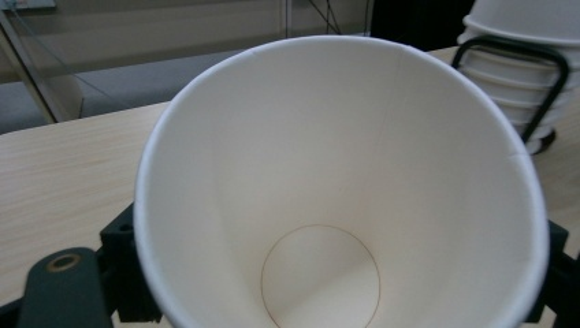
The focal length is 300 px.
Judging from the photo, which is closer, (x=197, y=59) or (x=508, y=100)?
(x=508, y=100)

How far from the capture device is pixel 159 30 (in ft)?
4.522

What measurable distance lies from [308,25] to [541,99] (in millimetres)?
1622

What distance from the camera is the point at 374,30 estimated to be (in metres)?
1.374

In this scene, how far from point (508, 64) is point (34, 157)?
1.443ft

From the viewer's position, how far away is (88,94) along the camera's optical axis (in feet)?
5.017

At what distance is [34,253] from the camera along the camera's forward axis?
0.220 metres

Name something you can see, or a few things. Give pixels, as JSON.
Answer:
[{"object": "paper cup", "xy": [335, 198]}]

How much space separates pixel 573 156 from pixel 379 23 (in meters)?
1.206

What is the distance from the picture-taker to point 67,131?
35.3 cm

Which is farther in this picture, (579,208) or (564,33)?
(579,208)

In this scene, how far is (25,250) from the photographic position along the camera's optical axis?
0.222 m

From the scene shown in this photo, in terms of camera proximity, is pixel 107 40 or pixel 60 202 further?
pixel 107 40

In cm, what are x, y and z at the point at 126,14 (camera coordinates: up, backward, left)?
(65.7, -128.7, 71.5)

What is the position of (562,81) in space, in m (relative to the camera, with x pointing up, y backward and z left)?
(0.053, -0.188, -0.174)

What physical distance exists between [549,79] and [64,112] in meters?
1.681

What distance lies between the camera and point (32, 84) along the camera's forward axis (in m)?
1.203

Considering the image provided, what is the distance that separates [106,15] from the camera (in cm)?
125.9
